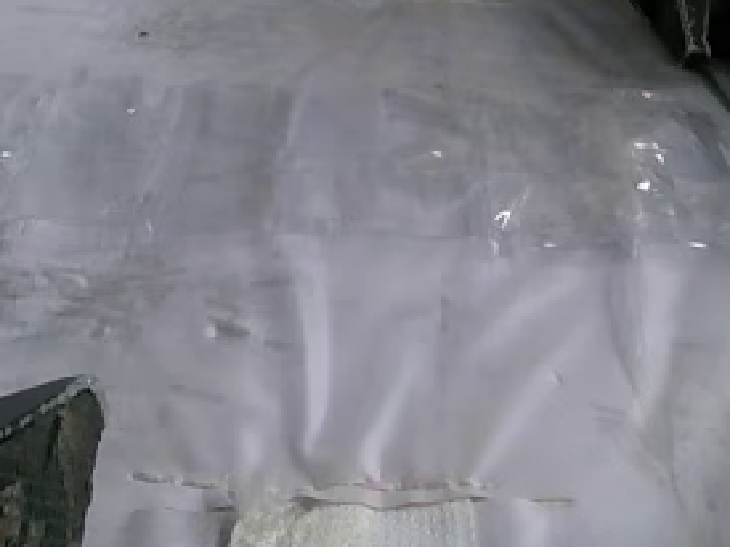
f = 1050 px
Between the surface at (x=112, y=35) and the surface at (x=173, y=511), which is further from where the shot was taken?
surface at (x=112, y=35)
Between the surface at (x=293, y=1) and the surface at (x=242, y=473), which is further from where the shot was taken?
surface at (x=293, y=1)
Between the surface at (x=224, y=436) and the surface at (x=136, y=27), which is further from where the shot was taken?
surface at (x=136, y=27)
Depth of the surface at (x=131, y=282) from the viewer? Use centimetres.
12.4
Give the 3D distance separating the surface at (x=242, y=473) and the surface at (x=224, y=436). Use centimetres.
0.5
